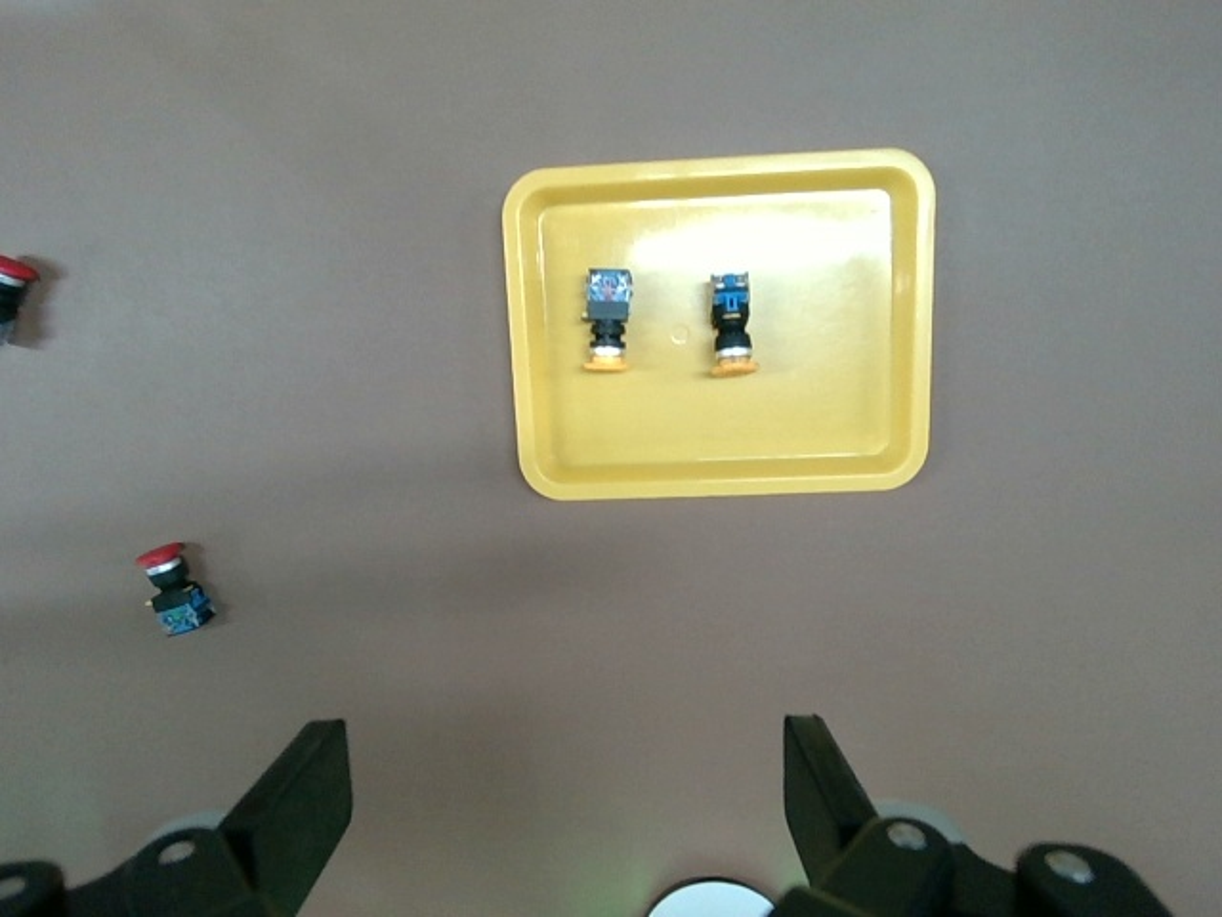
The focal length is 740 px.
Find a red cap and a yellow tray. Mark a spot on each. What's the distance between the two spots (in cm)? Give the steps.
Red cap: pixel (167, 553), depth ≈ 66.4 cm
Yellow tray: pixel (829, 230), depth ≈ 59.4 cm
Gap across the image ≈ 63.8 cm
Depth gap = 66.4 − 59.4 = 7.0 cm
Straight-line distance = √(gap across the image² + depth gap²) = √(63.8² + 7.0²) = 64.2 cm
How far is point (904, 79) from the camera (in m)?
0.567
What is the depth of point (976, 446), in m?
0.613
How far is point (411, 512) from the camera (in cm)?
65.9
